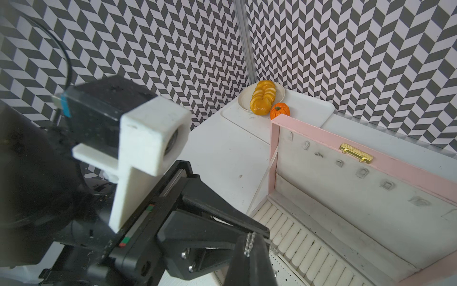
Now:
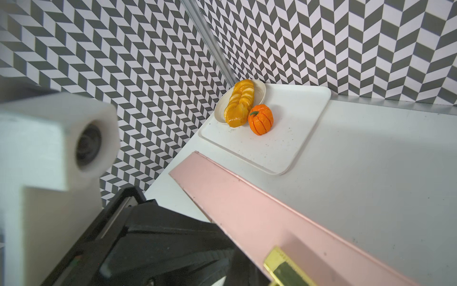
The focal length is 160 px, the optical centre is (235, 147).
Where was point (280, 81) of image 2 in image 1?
[296, 90]
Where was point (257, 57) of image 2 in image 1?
[283, 65]
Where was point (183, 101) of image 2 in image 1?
[211, 83]
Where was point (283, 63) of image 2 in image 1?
[303, 77]
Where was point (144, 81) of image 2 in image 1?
[188, 57]
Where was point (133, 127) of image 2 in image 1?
[169, 93]
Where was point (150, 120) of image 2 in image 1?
[182, 90]
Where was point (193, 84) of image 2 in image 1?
[223, 70]
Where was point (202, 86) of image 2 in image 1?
[229, 74]
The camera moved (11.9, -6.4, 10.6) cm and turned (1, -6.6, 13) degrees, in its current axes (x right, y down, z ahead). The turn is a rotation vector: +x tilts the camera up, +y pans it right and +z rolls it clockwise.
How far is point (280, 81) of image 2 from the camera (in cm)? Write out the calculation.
Match in image 1: (296, 90)
Lens distortion: small, but non-square pixels can throw off triangulation
Depth by eye ~ 50.1 cm
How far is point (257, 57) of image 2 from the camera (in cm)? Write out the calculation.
Match in image 1: (283, 65)
Lens distortion: small, but non-square pixels can throw off triangulation
Depth by eye ~ 49.4 cm
